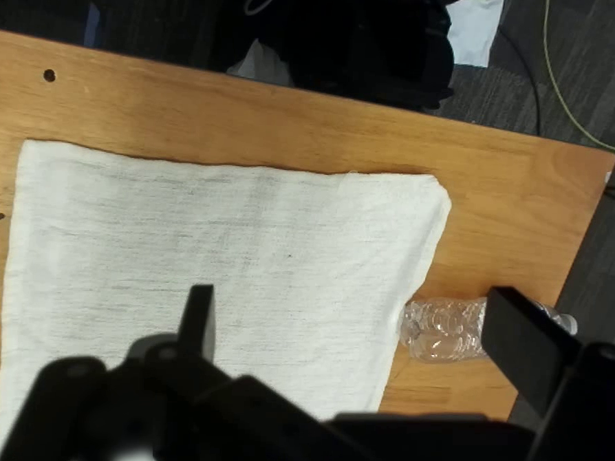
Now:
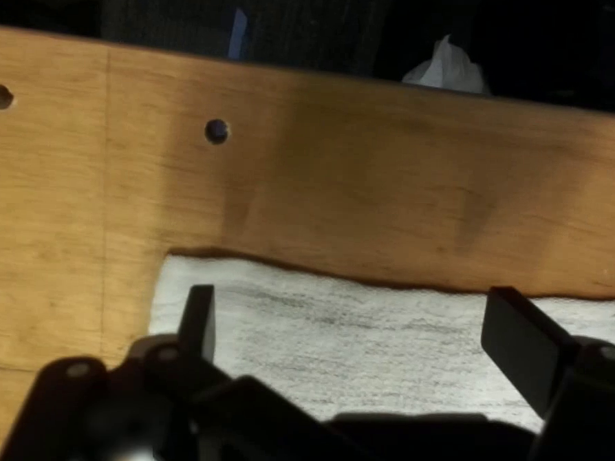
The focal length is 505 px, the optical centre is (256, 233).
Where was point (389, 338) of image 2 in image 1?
[146, 187]
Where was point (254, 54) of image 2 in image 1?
[107, 41]
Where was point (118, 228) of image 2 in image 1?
out of view
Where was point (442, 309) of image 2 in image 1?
[171, 171]
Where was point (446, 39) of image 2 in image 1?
[256, 42]
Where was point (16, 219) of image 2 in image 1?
out of view
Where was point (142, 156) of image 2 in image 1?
[10, 86]
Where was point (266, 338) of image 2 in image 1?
[82, 188]
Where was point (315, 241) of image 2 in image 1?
[104, 135]
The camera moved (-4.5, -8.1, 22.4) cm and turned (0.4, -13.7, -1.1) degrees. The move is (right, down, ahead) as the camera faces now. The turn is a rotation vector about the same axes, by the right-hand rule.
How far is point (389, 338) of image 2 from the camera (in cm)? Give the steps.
Same point in image 1: (146, 187)
Lens distortion: small
Corrected for the turn = (146, 187) rotated by (-0.4, 13.7, 1.1) degrees = (269, 191)
Shift in y = 191 - 338 = -147 px
Pixels from centre = 191 - 233 = -42 px
Depth = (focal length * move down - pixels from centre * move ahead) / shift = (505 * (-8.1) - (-42) * 22.4) / (-147) = (-4090.5 - (-940.8)) / (-147) = -3149.7 / (-147) = 21.4 cm
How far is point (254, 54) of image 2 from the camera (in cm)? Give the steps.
Same point in image 1: (107, 41)
Lens distortion: small
Corrected for the turn = (107, 41) rotated by (-0.4, 13.7, 1.1) degrees = (236, 51)
Shift in x = 236 - 254 = -18 px
Pixels from centre = 236 - 256 = -20 px
Depth = (focal length * move right - pixels from centre * move ahead) / shift = (505 * (-4.5) - (-20) * 22.4) / (-18) = (-2272.5 - (-448)) / (-18) = -1824.5 / (-18) = 101.4 cm
